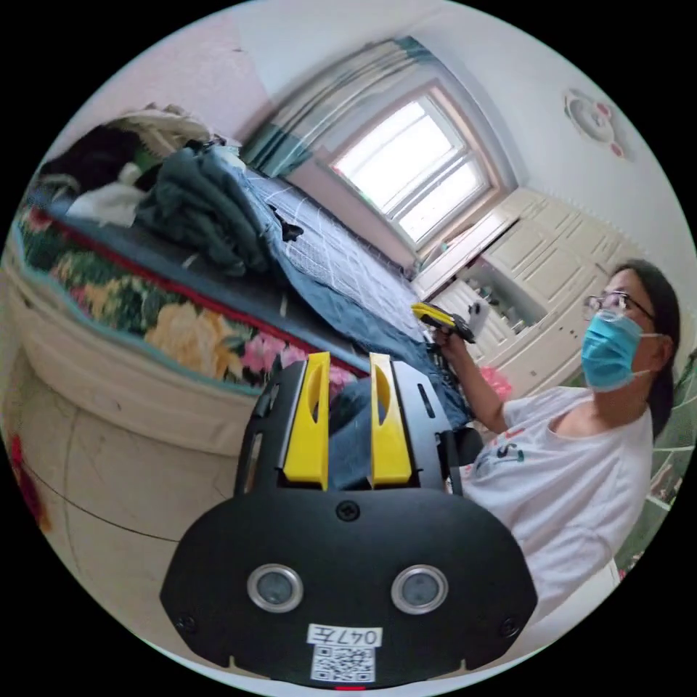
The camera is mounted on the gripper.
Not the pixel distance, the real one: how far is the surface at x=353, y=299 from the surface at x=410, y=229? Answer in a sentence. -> Measured point to point, the surface at x=353, y=299 and the surface at x=410, y=229 are 2.79 m apart.
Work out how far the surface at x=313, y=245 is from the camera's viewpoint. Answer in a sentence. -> From the viewpoint of this photo, the surface at x=313, y=245 is 0.94 m away.
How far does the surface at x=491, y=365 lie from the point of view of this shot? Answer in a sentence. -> The surface at x=491, y=365 appears at a camera distance of 1.77 m.
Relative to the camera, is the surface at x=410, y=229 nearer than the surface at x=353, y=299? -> no
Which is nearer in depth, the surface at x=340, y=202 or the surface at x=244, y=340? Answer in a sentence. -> Of the two, the surface at x=340, y=202 and the surface at x=244, y=340, the one nearest the camera is the surface at x=244, y=340.
